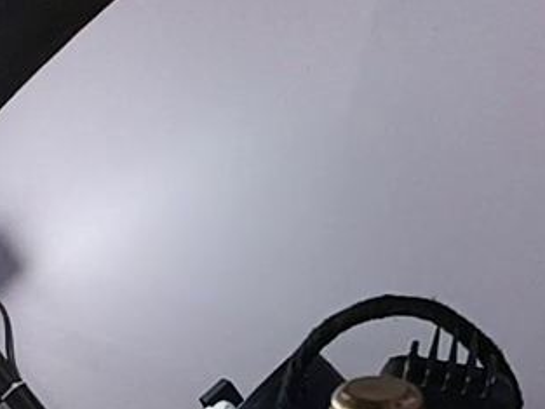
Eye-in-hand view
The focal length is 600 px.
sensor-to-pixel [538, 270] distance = 70.2 centimetres
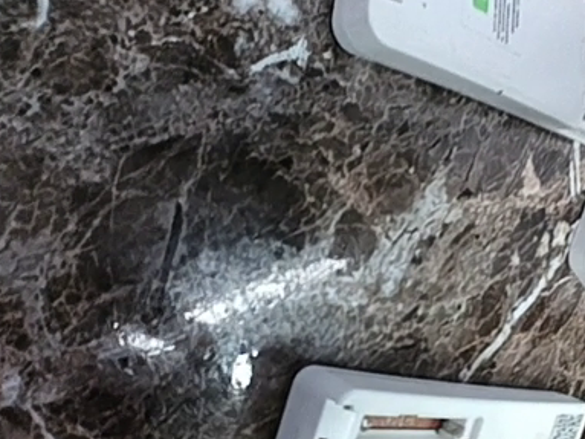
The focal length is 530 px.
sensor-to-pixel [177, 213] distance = 11.1 centimetres
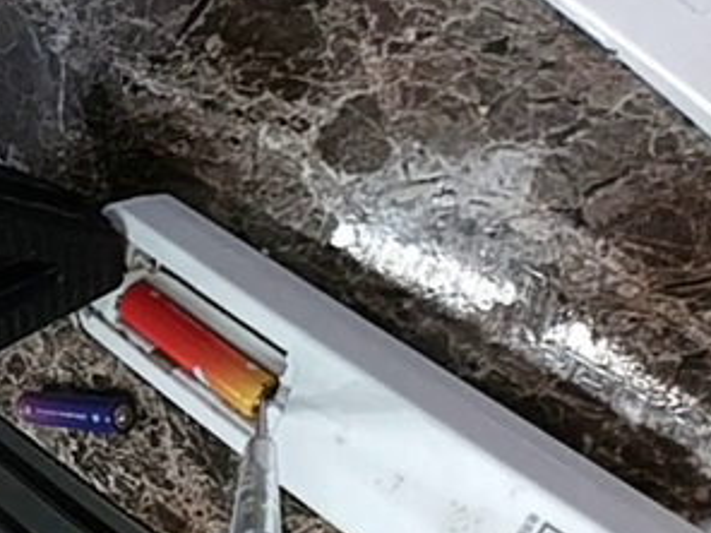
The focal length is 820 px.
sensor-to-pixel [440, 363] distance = 16.8 centimetres
